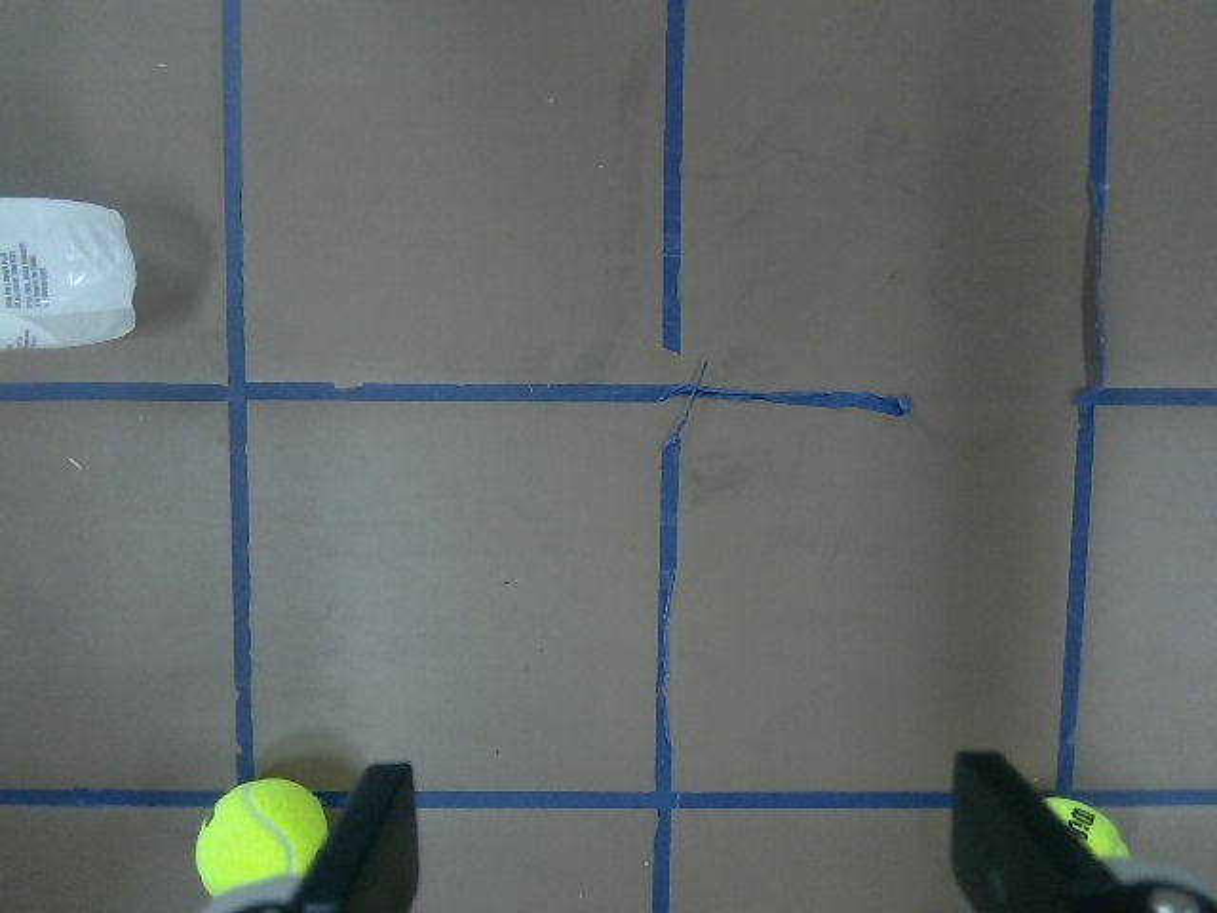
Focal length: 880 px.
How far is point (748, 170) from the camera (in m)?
0.489
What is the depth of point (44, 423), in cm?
49.5
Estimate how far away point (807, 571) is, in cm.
50.6
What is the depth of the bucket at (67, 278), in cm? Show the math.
Physical size ≈ 7.4 cm
Edge pixels: (68, 200), (68, 347)
Apparent size = 347 - 200 = 147 px
Distance = focal length × physical size / apparent size = 880 × 7.4 / 147 = 44.3 cm
